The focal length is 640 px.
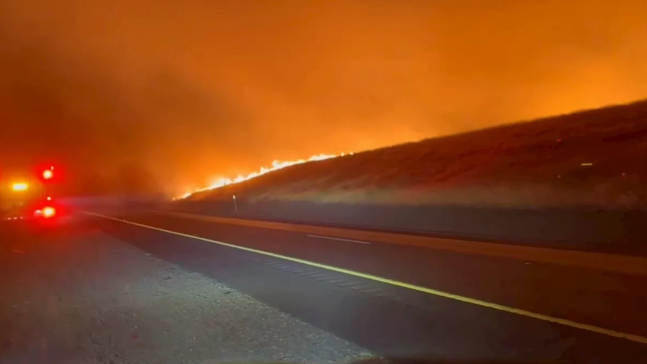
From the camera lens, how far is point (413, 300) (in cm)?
934

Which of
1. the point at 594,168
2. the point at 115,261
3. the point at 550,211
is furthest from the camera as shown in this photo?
the point at 594,168

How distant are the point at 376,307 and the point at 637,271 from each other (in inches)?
211

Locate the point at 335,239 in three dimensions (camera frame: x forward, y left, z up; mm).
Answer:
(19651, -372, -1761)

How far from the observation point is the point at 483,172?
2970cm

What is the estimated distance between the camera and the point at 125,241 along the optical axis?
67.1ft

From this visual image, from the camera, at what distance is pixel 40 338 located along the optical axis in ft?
26.0

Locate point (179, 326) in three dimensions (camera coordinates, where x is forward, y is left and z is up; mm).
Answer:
(8225, 1842, -1842)

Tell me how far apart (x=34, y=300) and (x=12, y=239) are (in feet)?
43.5

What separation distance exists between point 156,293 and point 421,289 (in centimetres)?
436

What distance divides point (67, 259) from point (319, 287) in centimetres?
804

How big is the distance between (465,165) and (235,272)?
22677 millimetres

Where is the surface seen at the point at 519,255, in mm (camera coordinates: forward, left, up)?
(13971, -4263, -1605)

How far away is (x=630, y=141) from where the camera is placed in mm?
25705

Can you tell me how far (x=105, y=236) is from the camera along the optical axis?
22.2m

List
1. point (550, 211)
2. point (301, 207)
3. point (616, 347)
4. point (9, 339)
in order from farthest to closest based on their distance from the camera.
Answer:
point (301, 207), point (550, 211), point (9, 339), point (616, 347)

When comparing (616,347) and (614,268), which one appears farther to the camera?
(614,268)

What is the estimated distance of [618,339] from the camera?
689 centimetres

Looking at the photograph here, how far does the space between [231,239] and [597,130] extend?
1893cm

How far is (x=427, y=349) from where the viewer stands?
6.73m

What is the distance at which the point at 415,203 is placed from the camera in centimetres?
2875

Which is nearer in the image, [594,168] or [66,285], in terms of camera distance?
[66,285]

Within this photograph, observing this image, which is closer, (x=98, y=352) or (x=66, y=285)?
(x=98, y=352)
